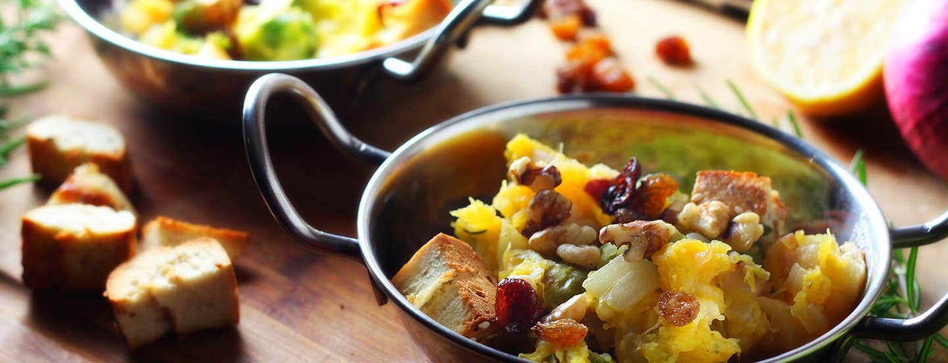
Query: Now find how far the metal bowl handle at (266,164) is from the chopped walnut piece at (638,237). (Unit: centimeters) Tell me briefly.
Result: They're about 8.2 centimetres apart.
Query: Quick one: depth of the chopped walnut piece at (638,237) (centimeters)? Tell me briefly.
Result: The chopped walnut piece at (638,237) sits about 28.4 centimetres away.
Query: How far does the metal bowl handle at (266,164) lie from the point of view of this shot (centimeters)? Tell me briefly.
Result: Close to 29.2 centimetres.
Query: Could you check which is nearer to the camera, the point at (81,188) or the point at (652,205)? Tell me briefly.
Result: Looks like the point at (652,205).
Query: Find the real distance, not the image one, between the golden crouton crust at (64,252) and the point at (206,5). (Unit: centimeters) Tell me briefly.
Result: Around 11.1 centimetres.
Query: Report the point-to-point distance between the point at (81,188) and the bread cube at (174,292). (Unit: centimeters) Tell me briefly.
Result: Approximately 5.2 centimetres.
